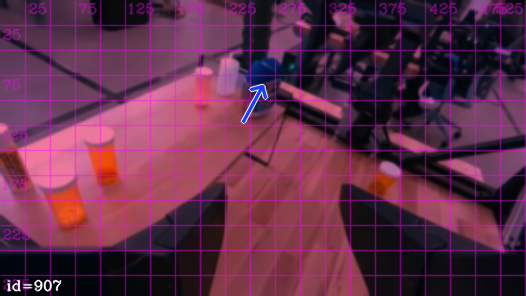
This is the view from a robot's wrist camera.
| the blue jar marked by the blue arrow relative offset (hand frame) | left: 1 in, up: 0 in, forward: 13 in |
